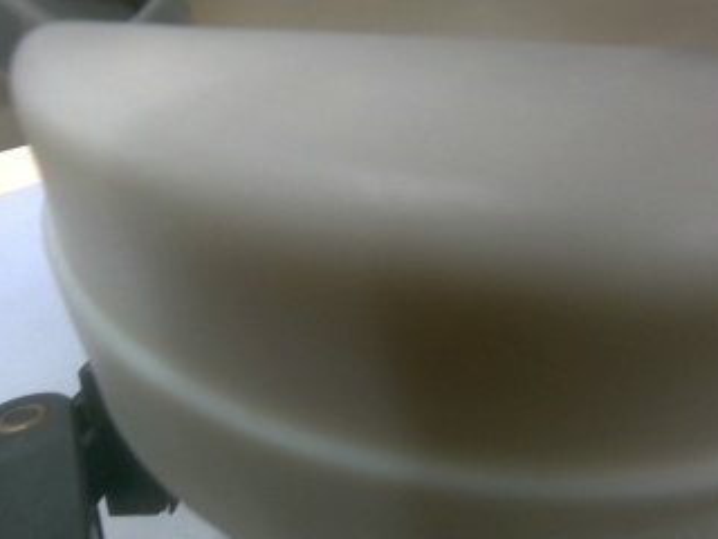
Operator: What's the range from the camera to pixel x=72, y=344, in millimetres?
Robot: About 163 millimetres
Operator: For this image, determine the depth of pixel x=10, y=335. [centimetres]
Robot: About 16.4 centimetres
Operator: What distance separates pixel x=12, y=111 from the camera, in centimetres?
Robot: About 116.6 centimetres
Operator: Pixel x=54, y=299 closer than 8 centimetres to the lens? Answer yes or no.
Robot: No
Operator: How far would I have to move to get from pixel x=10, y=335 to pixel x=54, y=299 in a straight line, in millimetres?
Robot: About 19 millimetres
